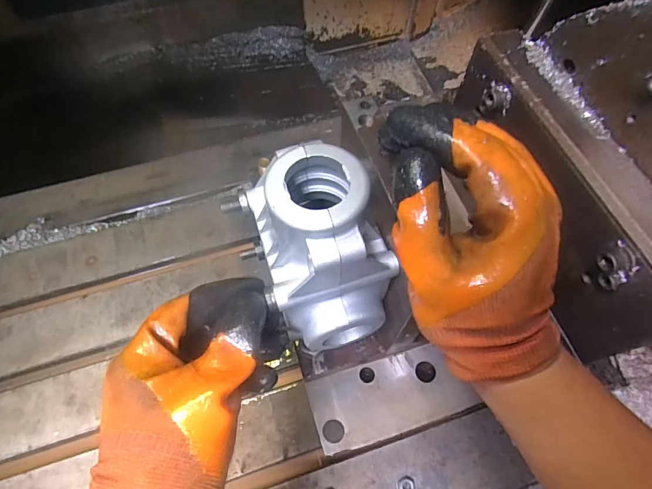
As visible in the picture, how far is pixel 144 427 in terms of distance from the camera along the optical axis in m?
0.19

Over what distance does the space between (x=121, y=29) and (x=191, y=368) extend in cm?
135.8

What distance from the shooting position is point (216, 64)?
4.294 feet

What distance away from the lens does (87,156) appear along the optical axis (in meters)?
1.39

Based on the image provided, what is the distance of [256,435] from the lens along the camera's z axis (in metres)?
0.47

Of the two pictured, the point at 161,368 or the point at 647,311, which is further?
the point at 647,311

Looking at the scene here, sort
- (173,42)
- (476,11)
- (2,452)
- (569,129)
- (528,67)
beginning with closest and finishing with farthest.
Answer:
(569,129) → (528,67) → (2,452) → (173,42) → (476,11)

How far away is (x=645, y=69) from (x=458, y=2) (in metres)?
1.54

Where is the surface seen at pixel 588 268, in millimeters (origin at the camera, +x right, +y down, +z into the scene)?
(224, 21, 342)

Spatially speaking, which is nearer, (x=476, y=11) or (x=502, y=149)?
(x=502, y=149)

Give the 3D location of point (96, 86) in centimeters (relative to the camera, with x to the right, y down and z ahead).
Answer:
(-74.3, -51.1, 129.3)

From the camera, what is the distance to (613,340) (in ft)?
1.10

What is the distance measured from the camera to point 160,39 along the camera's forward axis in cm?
131.7

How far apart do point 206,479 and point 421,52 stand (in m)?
1.70

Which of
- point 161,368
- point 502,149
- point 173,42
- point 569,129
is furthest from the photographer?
point 173,42

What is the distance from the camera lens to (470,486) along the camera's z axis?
0.45 metres

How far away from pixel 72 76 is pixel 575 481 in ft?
5.14

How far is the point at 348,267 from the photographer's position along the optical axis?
0.797ft

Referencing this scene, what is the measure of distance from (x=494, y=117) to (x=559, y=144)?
8.6 centimetres

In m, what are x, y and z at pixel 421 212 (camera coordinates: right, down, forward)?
(0.046, -0.015, 0.194)

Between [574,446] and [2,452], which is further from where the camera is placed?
[2,452]

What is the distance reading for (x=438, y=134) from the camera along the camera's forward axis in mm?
190

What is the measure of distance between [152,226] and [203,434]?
18.57 inches
